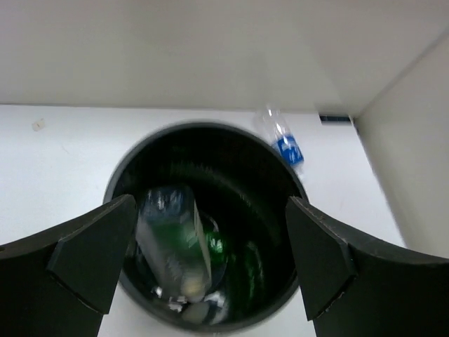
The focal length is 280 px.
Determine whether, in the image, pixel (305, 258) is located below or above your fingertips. below
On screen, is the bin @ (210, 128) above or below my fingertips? above
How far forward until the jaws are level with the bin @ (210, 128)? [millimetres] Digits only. 202
